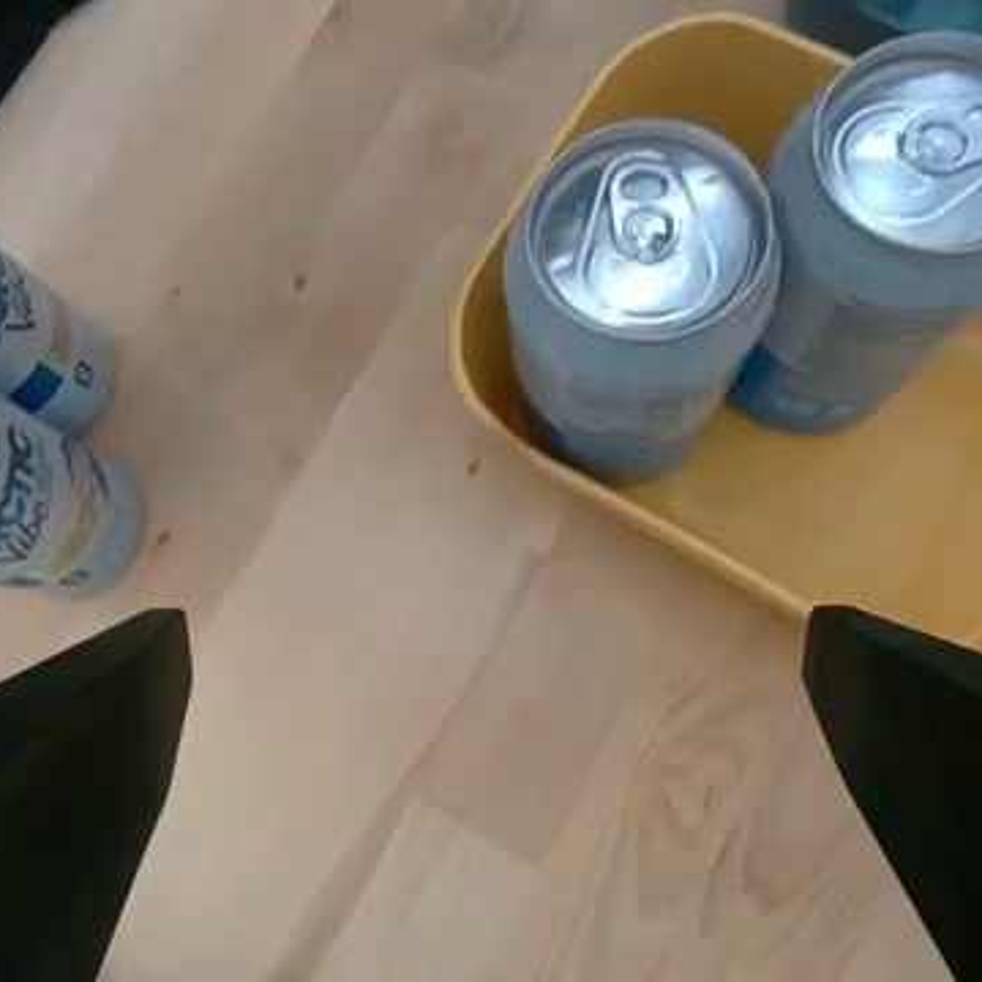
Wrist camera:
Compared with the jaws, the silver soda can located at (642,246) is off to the right.
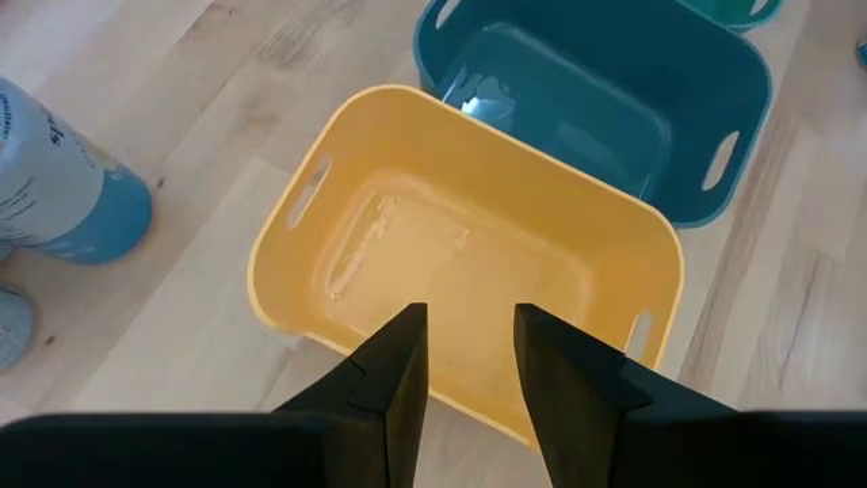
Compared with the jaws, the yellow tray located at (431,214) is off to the left.
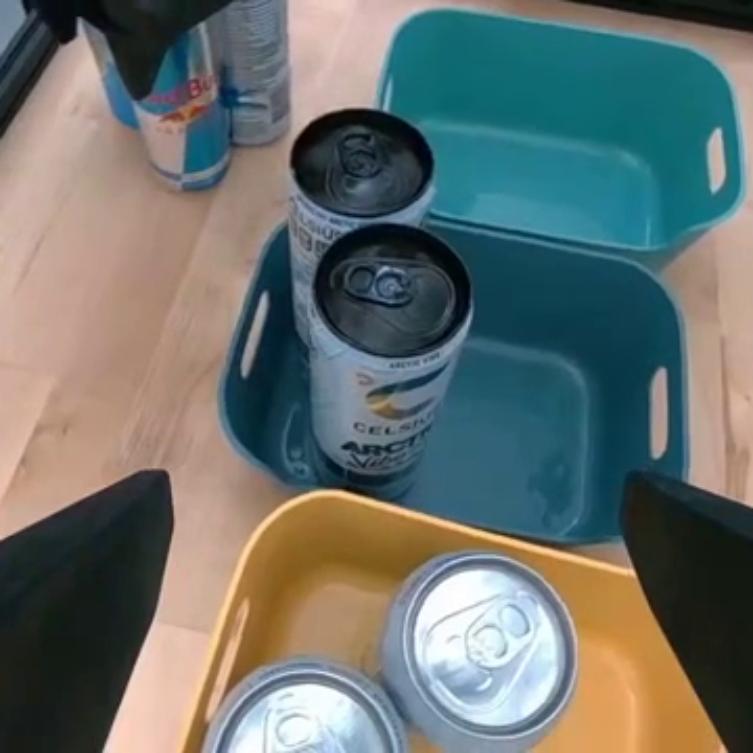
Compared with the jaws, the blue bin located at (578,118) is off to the right.
